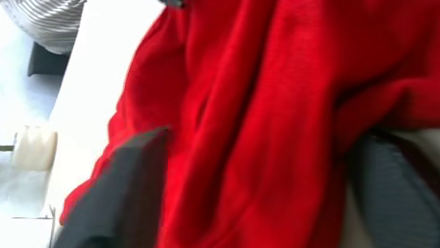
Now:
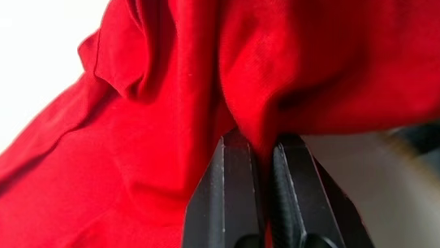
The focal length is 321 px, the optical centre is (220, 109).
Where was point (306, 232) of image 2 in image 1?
on the gripper
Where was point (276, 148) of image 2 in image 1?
on the gripper
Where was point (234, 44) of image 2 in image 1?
moved
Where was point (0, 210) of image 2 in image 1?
hidden
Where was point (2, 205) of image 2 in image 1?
hidden
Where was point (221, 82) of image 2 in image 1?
moved
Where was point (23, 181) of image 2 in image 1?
hidden
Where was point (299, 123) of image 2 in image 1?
on the gripper
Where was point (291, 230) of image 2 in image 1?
on the gripper
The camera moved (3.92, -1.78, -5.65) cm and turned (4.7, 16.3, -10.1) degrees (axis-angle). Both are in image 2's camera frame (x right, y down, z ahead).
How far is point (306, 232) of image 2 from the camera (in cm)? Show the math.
Match in image 1: it moves with the camera, so can't triangulate
Depth by eye: about 5.7 cm
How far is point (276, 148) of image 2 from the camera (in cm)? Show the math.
Match in image 1: it moves with the camera, so can't triangulate
Depth by eye: about 7.7 cm
